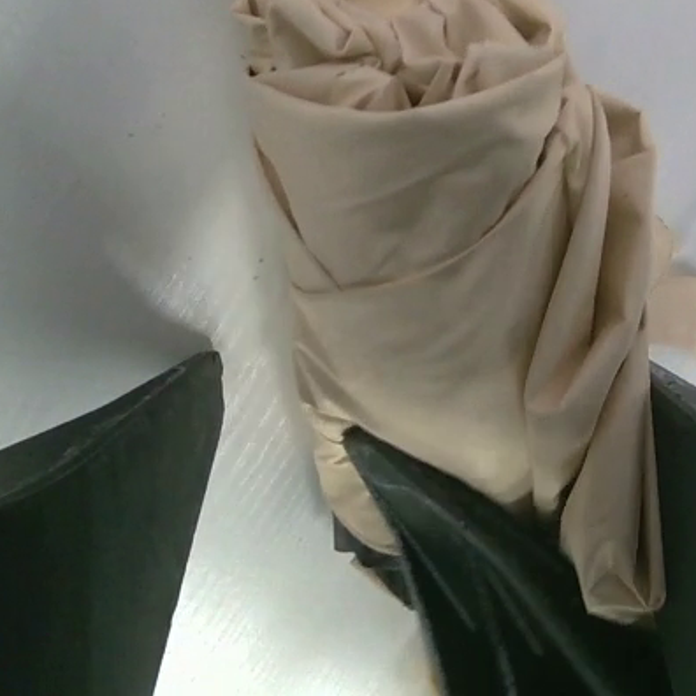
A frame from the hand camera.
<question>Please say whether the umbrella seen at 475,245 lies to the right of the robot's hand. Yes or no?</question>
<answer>Yes</answer>
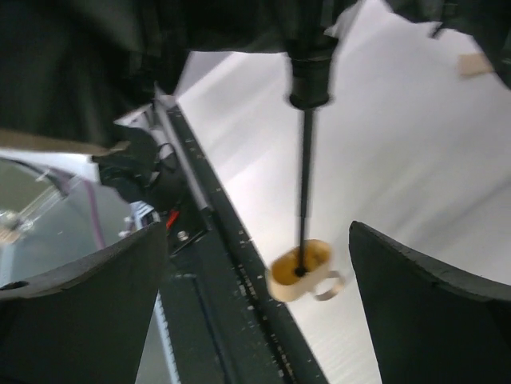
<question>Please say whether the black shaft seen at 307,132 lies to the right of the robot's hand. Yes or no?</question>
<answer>Yes</answer>
